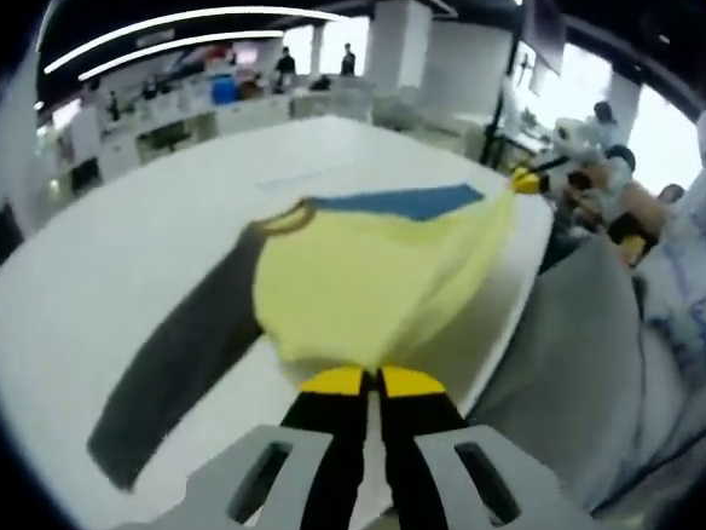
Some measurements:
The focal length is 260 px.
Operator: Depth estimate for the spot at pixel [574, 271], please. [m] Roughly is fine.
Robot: 0.31 m, roughly.
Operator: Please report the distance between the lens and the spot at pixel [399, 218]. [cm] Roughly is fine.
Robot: 49 cm or so.
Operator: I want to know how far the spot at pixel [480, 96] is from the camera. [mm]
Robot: Estimated at 3513 mm.
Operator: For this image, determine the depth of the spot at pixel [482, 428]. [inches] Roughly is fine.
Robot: The camera is 2 in from the spot at pixel [482, 428].
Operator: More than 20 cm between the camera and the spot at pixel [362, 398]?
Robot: no
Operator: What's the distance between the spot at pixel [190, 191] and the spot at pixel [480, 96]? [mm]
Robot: Roughly 4942 mm in a straight line.
